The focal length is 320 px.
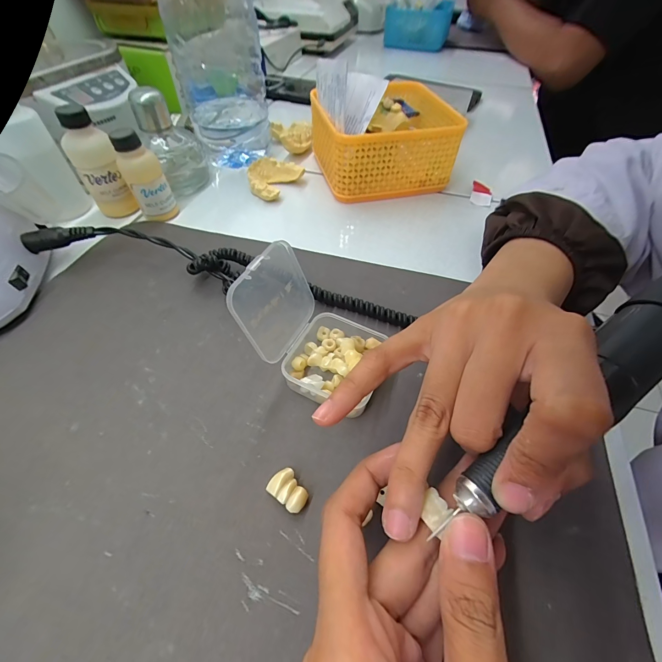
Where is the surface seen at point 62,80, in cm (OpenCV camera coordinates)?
(-24.7, -23.0, 29.8)

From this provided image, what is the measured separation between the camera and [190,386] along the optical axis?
0.202 meters

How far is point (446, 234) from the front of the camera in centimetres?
30.4

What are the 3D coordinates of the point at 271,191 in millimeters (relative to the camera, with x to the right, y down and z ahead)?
(-59, -139, 324)

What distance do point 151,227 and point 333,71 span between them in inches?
8.38

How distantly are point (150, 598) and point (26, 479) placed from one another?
90 mm

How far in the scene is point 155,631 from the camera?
0.133 m

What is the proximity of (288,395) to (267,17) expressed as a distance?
29.13 inches

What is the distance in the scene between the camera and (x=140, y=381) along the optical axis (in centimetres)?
20.3

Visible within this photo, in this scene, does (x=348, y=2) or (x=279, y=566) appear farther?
(x=348, y=2)

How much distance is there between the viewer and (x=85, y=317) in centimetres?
23.0

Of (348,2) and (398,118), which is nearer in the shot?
(398,118)

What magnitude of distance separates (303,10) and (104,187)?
584mm

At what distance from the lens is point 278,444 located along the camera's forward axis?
0.181 m

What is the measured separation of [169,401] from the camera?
19.6 centimetres

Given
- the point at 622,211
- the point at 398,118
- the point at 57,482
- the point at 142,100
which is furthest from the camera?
the point at 398,118

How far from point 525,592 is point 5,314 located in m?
0.337

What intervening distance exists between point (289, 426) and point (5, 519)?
0.461 ft

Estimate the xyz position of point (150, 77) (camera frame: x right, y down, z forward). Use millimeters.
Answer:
(-225, -316, 404)

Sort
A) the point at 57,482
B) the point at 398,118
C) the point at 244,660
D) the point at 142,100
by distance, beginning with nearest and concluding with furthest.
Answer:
the point at 244,660 < the point at 57,482 < the point at 142,100 < the point at 398,118

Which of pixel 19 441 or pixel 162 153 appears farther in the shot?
pixel 162 153

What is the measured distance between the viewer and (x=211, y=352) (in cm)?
21.6

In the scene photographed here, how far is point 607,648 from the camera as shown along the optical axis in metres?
0.131
